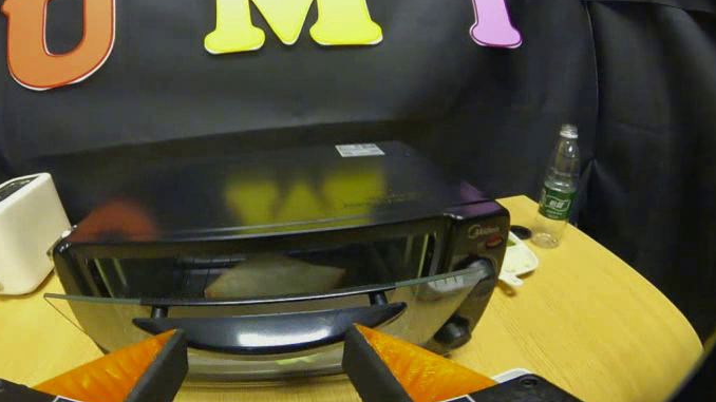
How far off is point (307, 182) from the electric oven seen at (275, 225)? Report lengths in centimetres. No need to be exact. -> 8 cm
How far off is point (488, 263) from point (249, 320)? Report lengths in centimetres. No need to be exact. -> 17 cm
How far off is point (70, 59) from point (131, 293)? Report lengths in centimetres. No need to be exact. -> 53 cm
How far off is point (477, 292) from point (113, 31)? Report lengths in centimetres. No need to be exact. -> 68 cm
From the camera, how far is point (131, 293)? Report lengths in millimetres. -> 222 mm
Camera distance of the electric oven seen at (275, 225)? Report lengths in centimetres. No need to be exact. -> 19 cm
